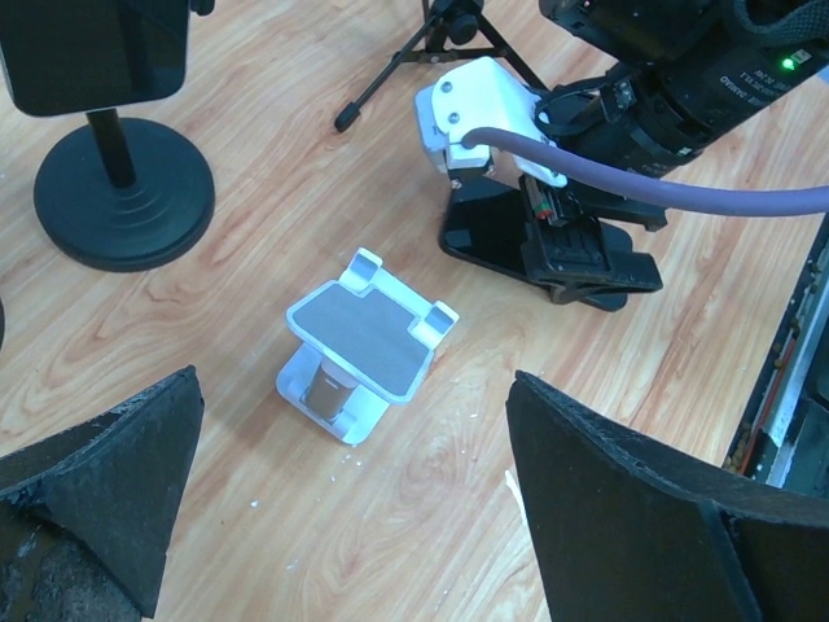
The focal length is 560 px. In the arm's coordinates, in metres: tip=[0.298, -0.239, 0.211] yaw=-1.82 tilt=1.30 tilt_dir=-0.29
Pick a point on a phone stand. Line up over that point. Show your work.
Phone stand: pixel (371, 329)
Going straight down, the gripper lands at: (308, 479)
Error right in the picture ≈ 0.021 m
Error up in the picture ≈ 0.058 m
Picture right, in the arm's axes = (cos(yaw), sin(yaw)) = (cos(-1.82), sin(-1.82)) = (-0.247, -0.969)
Picture up, in the arm's axes = (-sin(yaw), cos(yaw)) = (0.969, -0.247)
Move = error right × picture right + error up × picture up = 0.021 × (-0.247, -0.969) + 0.058 × (0.969, -0.247) = (0.051, -0.035) m
New position = tip + move = (0.298, -0.239) + (0.051, -0.035) = (0.349, -0.274) m
Length of the move = √(0.051² + (-0.035)²) = 0.062 m
Lined up before the move (within 0.02 m)? 0.062 ≥ 0.02, so no
